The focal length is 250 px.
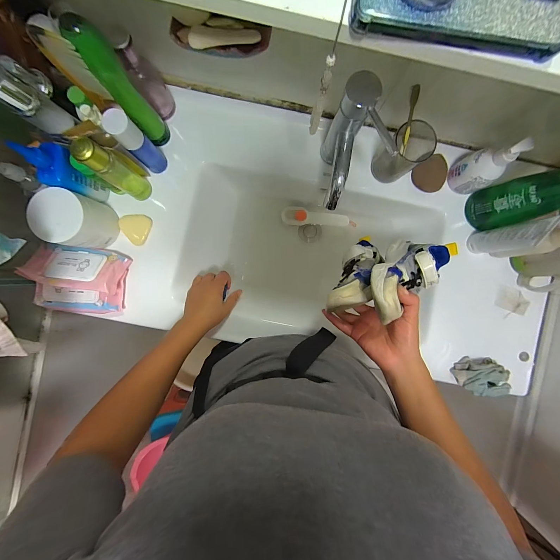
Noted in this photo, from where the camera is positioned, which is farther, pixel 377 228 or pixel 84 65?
pixel 377 228

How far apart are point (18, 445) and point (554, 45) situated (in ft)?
3.09

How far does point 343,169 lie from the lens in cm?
41.2

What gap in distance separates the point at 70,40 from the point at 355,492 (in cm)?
51.5

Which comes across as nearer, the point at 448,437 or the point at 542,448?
the point at 448,437

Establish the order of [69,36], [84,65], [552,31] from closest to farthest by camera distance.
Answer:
[552,31] → [69,36] → [84,65]

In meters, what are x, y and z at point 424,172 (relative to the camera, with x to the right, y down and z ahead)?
(0.282, -0.209, 0.493)

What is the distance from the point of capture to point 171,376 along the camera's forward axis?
39.4cm

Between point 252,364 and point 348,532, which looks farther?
point 252,364

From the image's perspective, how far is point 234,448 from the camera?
171 millimetres

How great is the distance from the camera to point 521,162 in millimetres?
507

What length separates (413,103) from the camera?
379 millimetres

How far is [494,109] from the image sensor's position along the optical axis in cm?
44.6

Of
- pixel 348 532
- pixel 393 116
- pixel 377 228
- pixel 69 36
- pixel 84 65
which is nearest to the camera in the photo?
pixel 348 532

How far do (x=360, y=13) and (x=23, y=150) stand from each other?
1.465ft

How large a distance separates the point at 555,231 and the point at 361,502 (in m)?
0.50

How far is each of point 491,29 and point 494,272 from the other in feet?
1.53

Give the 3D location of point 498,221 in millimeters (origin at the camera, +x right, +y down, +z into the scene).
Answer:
(416, -111, 482)

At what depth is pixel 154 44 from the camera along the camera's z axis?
432 mm

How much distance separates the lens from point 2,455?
0.48 m

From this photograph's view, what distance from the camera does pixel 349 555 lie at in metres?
0.14

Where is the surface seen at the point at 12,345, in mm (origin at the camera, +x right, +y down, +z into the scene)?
(-335, 82, 318)

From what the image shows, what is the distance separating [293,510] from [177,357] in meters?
0.30
